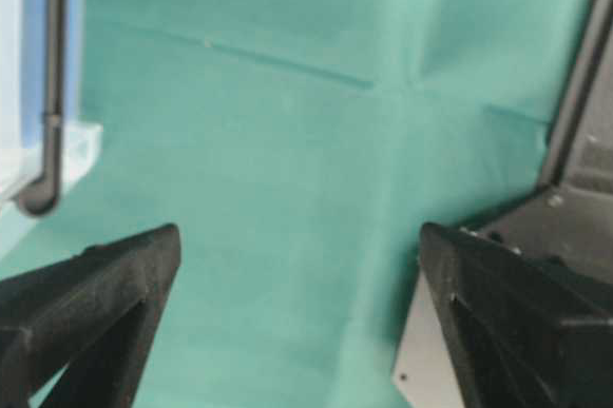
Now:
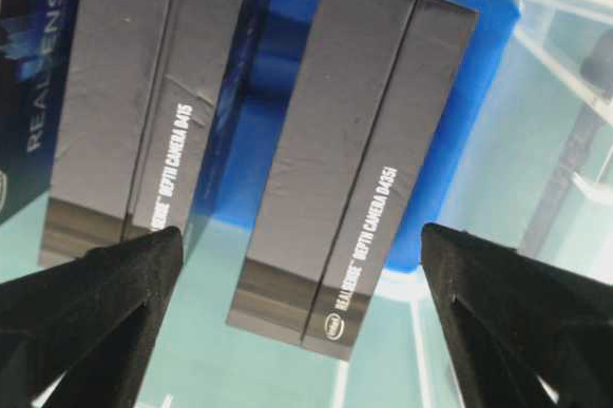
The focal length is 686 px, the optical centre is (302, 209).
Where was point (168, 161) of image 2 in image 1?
out of view
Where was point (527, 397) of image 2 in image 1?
on the gripper
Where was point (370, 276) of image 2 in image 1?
out of view
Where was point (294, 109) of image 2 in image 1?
out of view
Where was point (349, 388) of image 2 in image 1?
out of view
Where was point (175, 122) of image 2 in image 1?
out of view
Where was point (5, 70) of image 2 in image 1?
out of view
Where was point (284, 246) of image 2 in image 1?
out of view
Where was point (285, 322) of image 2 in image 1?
out of view
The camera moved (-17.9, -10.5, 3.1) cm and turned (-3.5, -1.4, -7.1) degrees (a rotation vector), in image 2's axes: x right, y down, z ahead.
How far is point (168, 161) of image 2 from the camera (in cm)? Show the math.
In image 1: out of view, so can't triangulate
Estimated depth ≈ 25.8 cm
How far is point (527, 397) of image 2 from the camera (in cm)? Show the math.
In image 1: it moves with the camera, so can't triangulate
Estimated depth ≈ 12.0 cm
